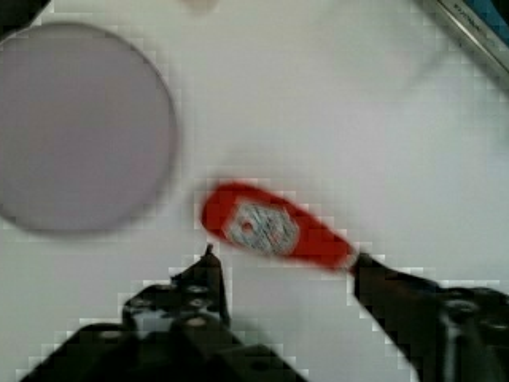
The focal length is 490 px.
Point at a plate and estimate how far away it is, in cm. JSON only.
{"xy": [67, 126], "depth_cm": 51.7}
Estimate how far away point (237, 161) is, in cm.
56.1
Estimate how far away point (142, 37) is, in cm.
55.2
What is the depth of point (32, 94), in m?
0.506
